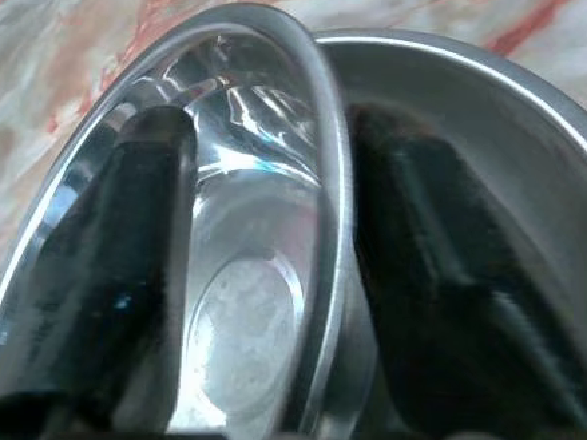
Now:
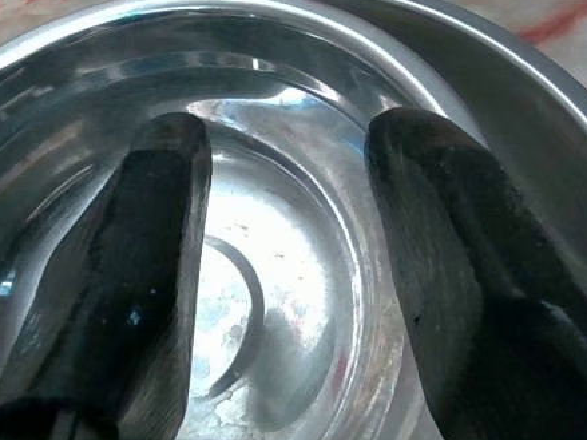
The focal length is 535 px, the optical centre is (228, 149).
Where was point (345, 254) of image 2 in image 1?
hidden
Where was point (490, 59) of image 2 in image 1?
[458, 73]
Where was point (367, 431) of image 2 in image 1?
hidden
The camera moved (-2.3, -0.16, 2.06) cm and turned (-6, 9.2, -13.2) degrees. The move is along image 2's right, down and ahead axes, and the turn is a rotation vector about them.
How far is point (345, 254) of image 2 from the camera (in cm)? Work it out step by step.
Same point in image 1: hidden, so can't triangulate
Estimated depth ~ 13.7 cm
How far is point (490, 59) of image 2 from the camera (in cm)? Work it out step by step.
Same point in image 1: (458, 73)
Lens distortion: small
With the camera's turn undone = (458, 73) rotated by (6, -9.2, 13.2) degrees = (382, 64)
Shift in x = 382 - 490 = -108 px
Pixels from centre = 382 - 228 = 154 px
Depth = (focal length * move right - pixels from centre * move ahead) / shift = (535 * (-2.3) - 154 * 2.06) / (-108) = (-1230.5 - 317.24) / (-108) = -1547.74 / (-108) = 14.3 cm
